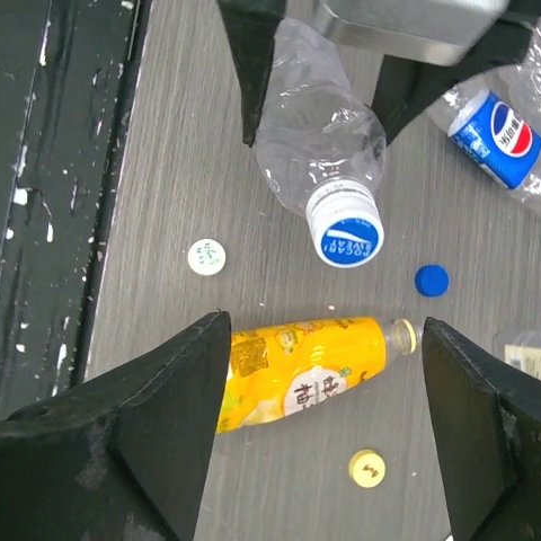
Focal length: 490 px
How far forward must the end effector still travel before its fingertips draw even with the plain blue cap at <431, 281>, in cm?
About 19.8 cm.
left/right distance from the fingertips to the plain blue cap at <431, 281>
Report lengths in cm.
Roughly 9.3 cm right for the plain blue cap at <431, 281>.
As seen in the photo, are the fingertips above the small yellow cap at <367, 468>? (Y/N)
Y.
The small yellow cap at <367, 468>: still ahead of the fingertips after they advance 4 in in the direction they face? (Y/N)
N.
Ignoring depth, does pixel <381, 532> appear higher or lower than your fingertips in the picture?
Pixel <381, 532> is lower in the picture.
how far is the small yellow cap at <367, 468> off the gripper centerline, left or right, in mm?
Roughly 34 mm right for the small yellow cap at <367, 468>.
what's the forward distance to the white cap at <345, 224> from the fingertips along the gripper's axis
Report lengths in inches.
Roughly 2.3 in.
